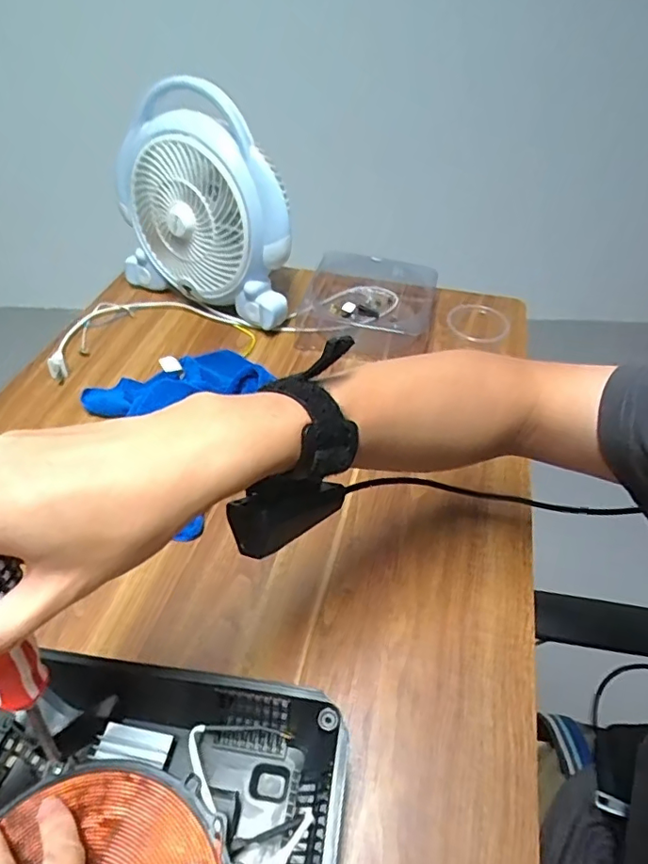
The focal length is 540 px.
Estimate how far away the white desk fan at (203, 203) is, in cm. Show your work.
Edge pixels: (203, 78), (203, 304)
Real size ~ 28.3 cm
Size in the image = 304 - 78 = 226 px
Depth = focal length * real size / size in the image = 540 * 28.3 / 226 = 67.6 cm
